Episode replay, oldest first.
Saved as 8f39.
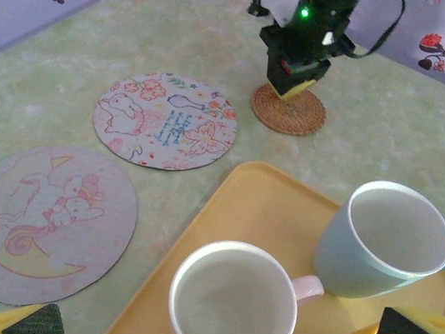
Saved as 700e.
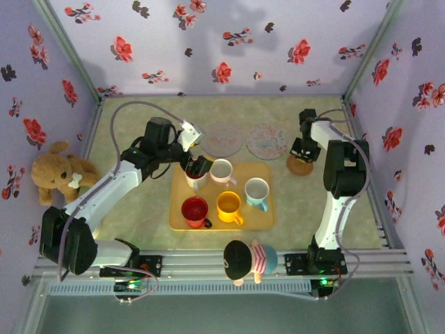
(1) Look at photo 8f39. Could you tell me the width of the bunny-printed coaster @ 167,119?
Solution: 18.5 centimeters.
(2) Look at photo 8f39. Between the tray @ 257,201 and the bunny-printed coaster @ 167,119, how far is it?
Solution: 16.0 centimeters.
